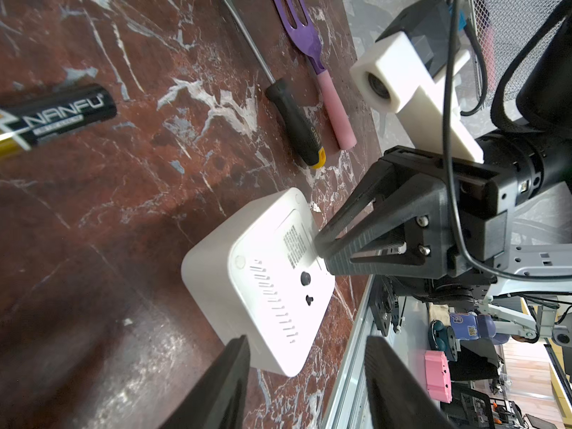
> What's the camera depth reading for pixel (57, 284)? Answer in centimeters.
9.9 centimeters.
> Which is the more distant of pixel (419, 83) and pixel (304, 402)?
Pixel (304, 402).
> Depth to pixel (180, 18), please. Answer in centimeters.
16.2 centimeters.
